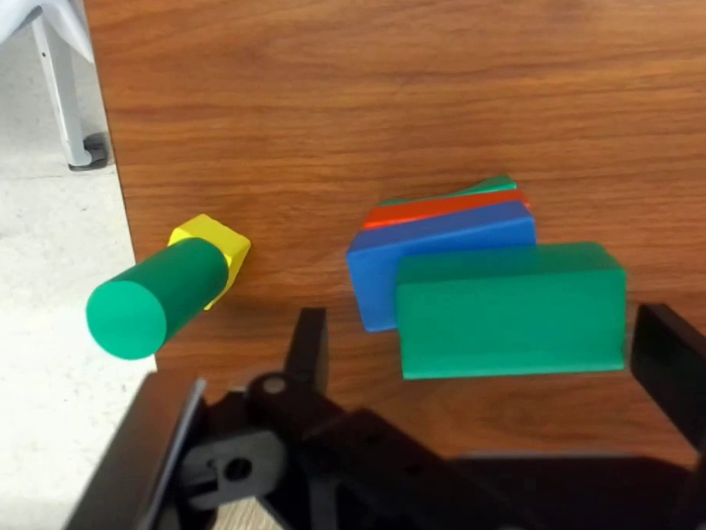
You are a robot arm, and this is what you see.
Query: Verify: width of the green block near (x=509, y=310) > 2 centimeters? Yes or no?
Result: yes
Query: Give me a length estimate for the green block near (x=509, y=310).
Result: 6.2 centimeters
